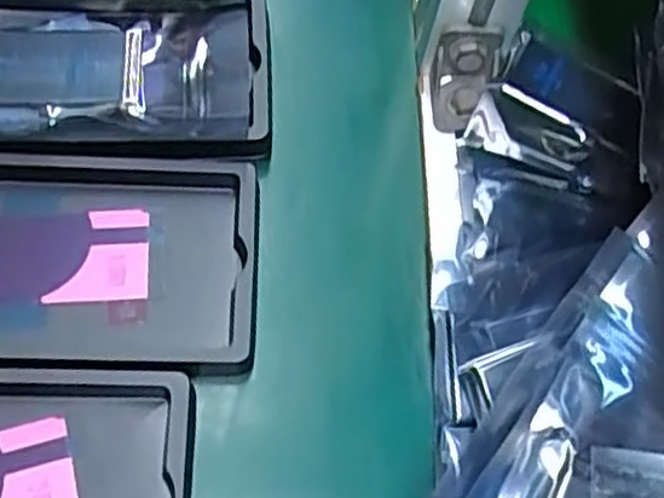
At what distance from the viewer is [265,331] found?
1.095 ft

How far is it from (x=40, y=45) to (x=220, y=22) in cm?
8.4

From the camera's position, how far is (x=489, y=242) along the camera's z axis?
337 mm

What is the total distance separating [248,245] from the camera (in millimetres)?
339

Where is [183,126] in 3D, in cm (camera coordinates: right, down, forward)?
(-6.3, -5.2, 34.9)

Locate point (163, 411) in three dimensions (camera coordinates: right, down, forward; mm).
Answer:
(-63, 61, 313)

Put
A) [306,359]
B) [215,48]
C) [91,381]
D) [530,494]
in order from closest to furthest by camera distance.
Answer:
[530,494] → [91,381] → [306,359] → [215,48]

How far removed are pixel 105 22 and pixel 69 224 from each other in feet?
0.338

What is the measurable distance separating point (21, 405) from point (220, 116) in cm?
14.1

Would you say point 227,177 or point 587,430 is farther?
point 227,177

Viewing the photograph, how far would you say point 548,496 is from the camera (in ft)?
0.914

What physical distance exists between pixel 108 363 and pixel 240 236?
7.3 cm

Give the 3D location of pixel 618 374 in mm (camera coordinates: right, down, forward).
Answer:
(98, 43, 291)

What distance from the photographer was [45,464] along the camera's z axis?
0.302m

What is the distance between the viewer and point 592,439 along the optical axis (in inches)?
11.20

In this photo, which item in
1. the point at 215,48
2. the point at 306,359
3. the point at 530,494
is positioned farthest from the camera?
the point at 215,48

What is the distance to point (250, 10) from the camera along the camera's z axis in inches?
15.00

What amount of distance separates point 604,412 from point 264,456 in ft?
0.400

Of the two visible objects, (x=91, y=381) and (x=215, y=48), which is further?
(x=215, y=48)

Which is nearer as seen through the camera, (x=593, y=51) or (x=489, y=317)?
(x=489, y=317)

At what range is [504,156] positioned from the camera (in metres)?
0.373

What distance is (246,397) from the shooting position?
1.062 feet

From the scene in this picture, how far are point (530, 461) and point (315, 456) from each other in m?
0.083
